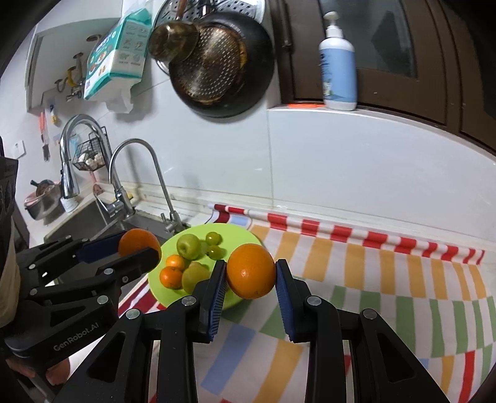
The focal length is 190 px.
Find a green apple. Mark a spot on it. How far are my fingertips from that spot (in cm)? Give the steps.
Where the fingertips would meet: at (252, 266), depth ≈ 12.9 cm
Green apple: at (188, 245), depth ≈ 33.5 cm
Ahead = object depth − fingertip depth = 33.5 − 12.9 = 20.6 cm
Right of the fingertips ≈ -11.5 cm
Down from the fingertips ≈ 2.2 cm
Straight-line distance = √(ahead² + right² + down²) = √(20.6² + (-11.5)² + 2.2²) = 23.7 cm
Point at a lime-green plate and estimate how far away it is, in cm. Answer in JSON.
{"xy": [235, 235], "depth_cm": 39.2}
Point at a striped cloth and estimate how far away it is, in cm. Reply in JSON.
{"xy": [262, 368], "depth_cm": 18.3}
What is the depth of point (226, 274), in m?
0.114
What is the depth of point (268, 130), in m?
0.328
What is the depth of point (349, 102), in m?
0.248
